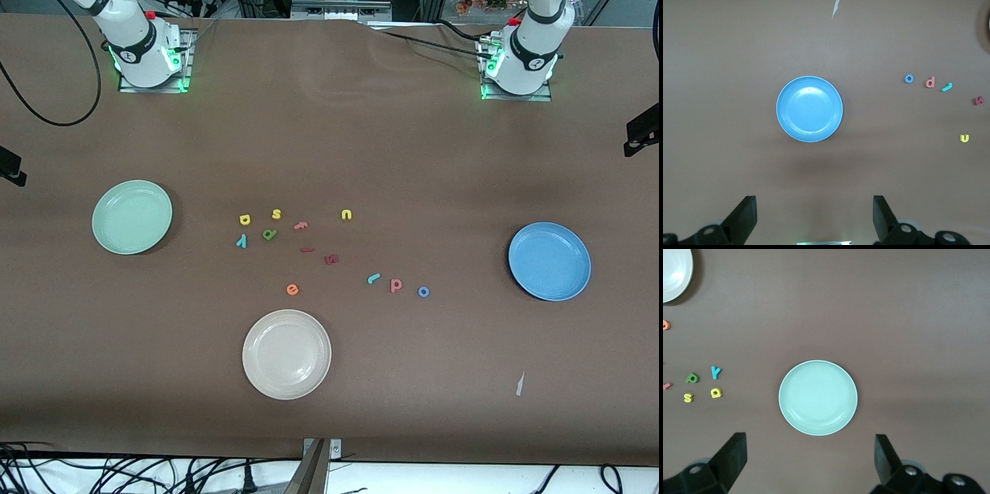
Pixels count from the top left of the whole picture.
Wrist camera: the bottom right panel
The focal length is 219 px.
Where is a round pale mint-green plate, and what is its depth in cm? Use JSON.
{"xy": [818, 397], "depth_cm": 56.7}
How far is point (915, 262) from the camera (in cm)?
51.1
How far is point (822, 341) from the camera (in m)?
0.549
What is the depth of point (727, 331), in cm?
55.7
